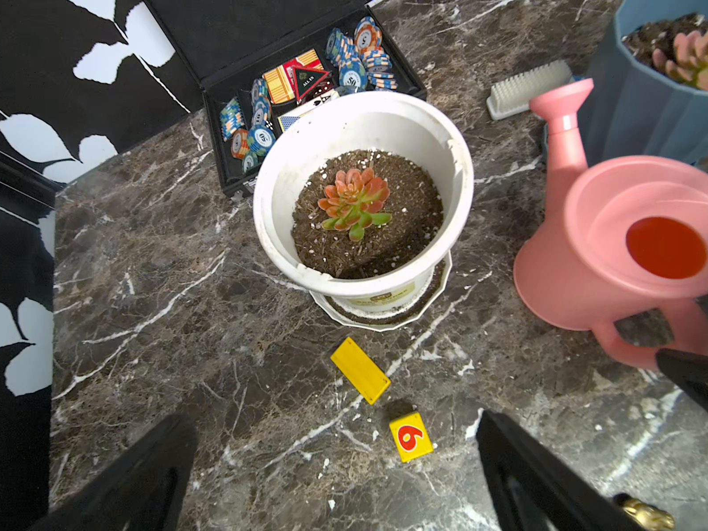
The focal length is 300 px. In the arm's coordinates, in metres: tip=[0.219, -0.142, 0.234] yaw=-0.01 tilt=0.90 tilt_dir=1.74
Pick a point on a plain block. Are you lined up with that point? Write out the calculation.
Plain block: at (359, 370)
Spot straight below the gripper: (384, 406)
Offset right in the picture ≈ -0.021 m
Offset up in the picture ≈ 0.031 m
Picture right, in the arm's axes = (cos(yaw), sin(yaw)) = (cos(-0.01), sin(-0.01)) = (1.000, -0.010)
Picture up, in the arm's axes = (-sin(yaw), cos(yaw)) = (0.010, 1.000)
Move = offset right × picture right + offset up × picture up = -0.021 × (1.000, -0.010) + 0.031 × (0.010, 1.000) = (-0.021, 0.031) m
New position = tip + move = (0.219, -0.142) + (-0.021, 0.031) = (0.198, -0.111) m
Length of the move = √((-0.021)² + 0.031²) = 0.037 m
Lined up (within 0.02 m)? 0.037 ≥ 0.02, so no
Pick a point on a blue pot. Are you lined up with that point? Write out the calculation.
Blue pot: at (653, 111)
Spot straight below the gripper: (384, 406)
Offset right in the picture ≈ 0.223 m
Offset up in the picture ≈ 0.192 m
Picture right, in the arm's axes = (cos(yaw), sin(yaw)) = (cos(-0.01), sin(-0.01)) = (1.000, -0.010)
Picture up, in the arm's axes = (-sin(yaw), cos(yaw)) = (0.010, 1.000)
Move = offset right × picture right + offset up × picture up = 0.223 × (1.000, -0.010) + 0.192 × (0.010, 1.000) = (0.225, 0.190) m
New position = tip + move = (0.219, -0.142) + (0.225, 0.190) = (0.444, 0.048) m
Length of the move = √(0.225² + 0.190²) = 0.294 m
Lined up (within 0.02 m)? 0.294 ≥ 0.02, so no
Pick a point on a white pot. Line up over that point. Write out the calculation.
White pot: at (267, 229)
Spot straight below the gripper: (384, 406)
Offset right in the picture ≈ -0.069 m
Offset up in the picture ≈ 0.117 m
Picture right, in the arm's axes = (cos(yaw), sin(yaw)) = (cos(-0.01), sin(-0.01)) = (1.000, -0.010)
Picture up, in the arm's axes = (-sin(yaw), cos(yaw)) = (0.010, 1.000)
Move = offset right × picture right + offset up × picture up = -0.069 × (1.000, -0.010) + 0.117 × (0.010, 1.000) = (-0.068, 0.118) m
New position = tip + move = (0.219, -0.142) + (-0.068, 0.118) = (0.151, -0.024) m
Length of the move = √((-0.068)² + 0.118²) = 0.136 m
Lined up before the move (within 0.02 m)? 0.136 ≥ 0.02, so no
